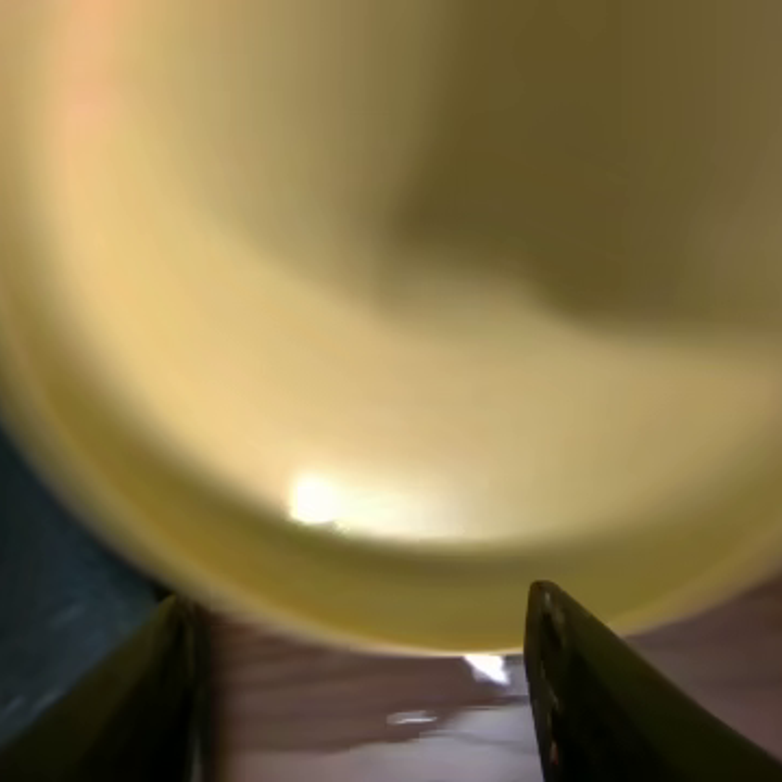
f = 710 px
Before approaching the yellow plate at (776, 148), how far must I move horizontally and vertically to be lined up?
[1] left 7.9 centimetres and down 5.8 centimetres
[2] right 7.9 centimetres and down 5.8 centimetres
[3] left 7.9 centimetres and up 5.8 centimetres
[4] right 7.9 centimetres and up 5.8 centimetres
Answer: 4
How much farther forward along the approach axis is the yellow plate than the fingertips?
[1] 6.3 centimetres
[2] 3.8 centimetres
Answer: 1
